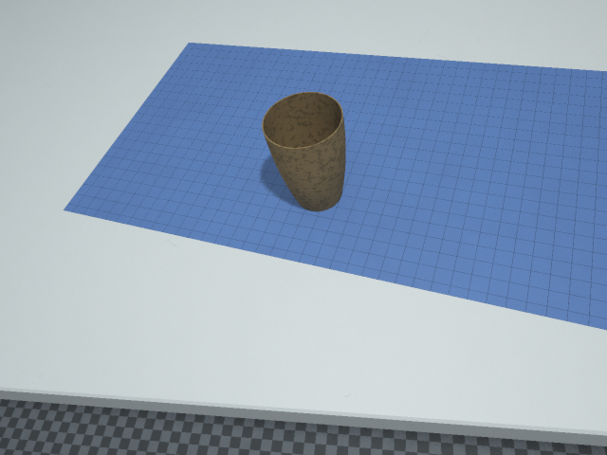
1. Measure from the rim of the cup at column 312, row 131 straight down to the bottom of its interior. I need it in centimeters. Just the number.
8.6
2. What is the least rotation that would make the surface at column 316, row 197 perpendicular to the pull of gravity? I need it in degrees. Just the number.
80
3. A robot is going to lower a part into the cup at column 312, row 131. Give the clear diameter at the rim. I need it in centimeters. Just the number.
6.1
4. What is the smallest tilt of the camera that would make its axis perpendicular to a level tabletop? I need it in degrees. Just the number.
37
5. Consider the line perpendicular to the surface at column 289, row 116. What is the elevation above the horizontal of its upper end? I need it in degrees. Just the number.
3
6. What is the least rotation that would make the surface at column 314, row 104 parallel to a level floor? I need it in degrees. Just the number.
88
